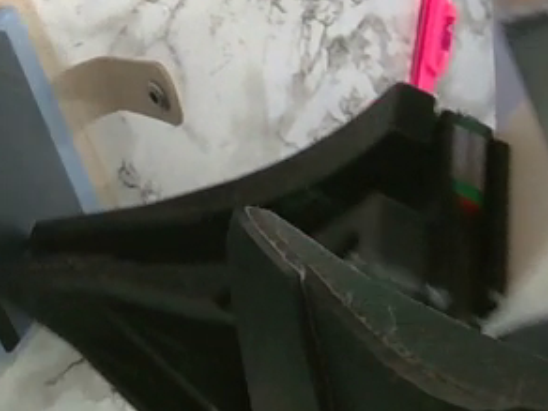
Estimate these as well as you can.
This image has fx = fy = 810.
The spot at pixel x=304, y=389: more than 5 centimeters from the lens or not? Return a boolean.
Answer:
true
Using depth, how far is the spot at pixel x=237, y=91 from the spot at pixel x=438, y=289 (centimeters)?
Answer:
Around 22 centimeters, point to point.
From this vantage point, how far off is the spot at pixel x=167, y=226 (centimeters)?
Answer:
It's about 22 centimeters away.
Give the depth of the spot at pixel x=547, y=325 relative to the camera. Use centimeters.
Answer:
I'd say 20 centimeters.
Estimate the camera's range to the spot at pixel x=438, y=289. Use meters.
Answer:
About 0.16 meters from the camera.
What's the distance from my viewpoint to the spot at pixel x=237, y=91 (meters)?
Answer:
Its depth is about 0.37 meters.
